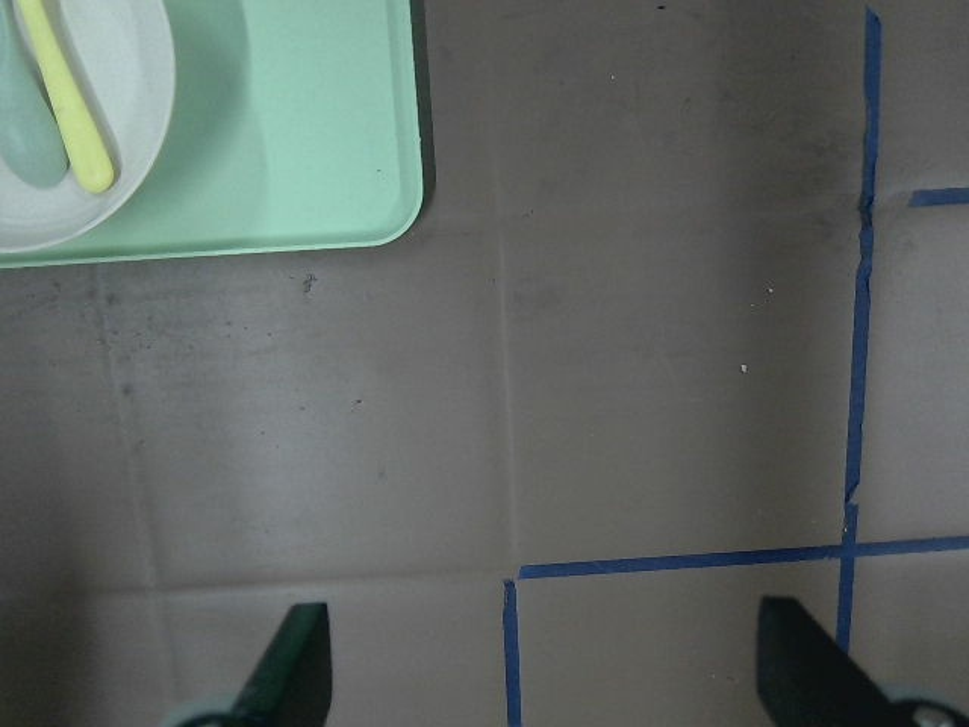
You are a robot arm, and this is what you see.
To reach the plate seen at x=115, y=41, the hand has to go left.
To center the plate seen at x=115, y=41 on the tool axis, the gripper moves 22.9 cm to the left and 21.9 cm up.
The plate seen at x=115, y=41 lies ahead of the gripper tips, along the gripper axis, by 26.6 cm.
